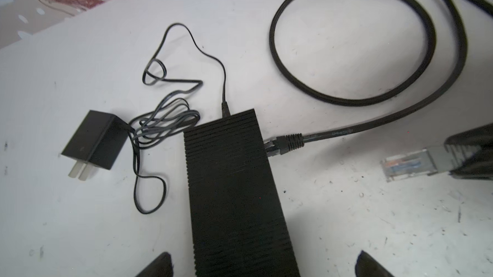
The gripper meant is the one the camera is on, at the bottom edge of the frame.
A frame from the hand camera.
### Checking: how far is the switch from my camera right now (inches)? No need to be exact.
Roughly 5 inches from the viewpoint.

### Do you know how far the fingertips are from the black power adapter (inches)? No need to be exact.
Roughly 7 inches.

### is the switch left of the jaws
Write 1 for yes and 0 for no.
1

